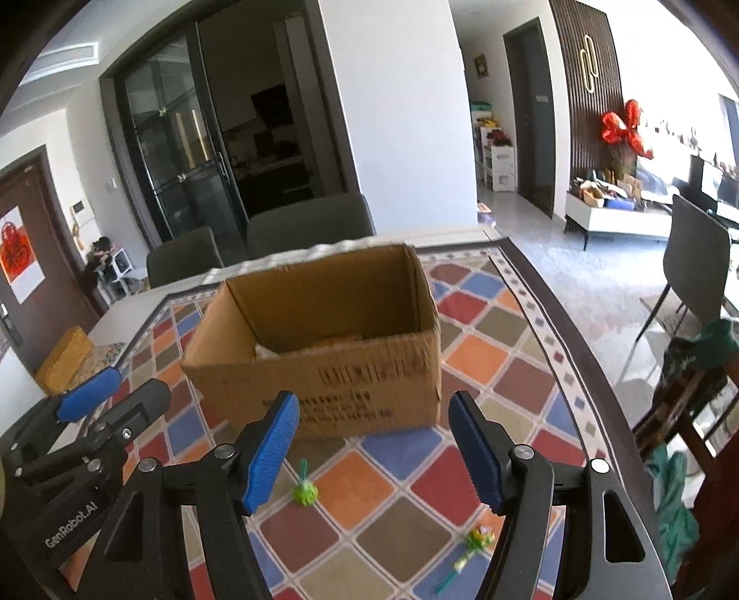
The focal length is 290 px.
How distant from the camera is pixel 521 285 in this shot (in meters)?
0.452

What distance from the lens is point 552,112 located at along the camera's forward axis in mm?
1753

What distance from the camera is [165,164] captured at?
1.278 m

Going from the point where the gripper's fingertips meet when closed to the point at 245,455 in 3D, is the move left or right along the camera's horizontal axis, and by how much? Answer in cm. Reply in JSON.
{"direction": "left", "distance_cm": 3.8}

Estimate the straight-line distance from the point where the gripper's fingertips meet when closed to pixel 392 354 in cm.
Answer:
7.6

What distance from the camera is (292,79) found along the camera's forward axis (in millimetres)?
1114

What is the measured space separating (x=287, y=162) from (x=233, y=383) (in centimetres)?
338.4

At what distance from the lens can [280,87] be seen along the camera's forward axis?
2.412m

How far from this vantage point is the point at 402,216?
141.5 centimetres

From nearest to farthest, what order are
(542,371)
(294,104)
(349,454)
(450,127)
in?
(349,454) < (542,371) < (450,127) < (294,104)

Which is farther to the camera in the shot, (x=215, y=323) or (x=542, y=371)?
(x=542, y=371)

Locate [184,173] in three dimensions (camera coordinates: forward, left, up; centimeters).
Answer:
(133.9, 119.4, 91.6)

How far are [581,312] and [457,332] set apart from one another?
144.4 cm

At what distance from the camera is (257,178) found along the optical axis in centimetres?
299.5

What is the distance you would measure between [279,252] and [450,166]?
979mm

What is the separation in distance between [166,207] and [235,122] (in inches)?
83.37

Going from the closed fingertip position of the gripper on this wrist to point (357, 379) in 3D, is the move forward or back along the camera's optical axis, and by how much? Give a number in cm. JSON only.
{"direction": "forward", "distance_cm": 9.2}

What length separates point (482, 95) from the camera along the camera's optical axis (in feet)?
9.626

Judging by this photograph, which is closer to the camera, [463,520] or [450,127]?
[463,520]

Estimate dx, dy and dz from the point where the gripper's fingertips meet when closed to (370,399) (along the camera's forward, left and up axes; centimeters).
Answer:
(11.3, 0.4, -3.5)

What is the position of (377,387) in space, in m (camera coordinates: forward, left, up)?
(0.231, -0.003, -0.058)

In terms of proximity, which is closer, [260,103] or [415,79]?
[415,79]

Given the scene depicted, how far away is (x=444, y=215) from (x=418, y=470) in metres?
1.378

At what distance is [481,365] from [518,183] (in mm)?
3463

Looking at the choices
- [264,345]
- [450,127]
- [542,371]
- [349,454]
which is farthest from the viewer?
[450,127]

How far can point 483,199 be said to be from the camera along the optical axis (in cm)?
290.5

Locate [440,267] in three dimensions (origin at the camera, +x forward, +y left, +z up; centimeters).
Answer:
(54.0, -13.1, 9.8)
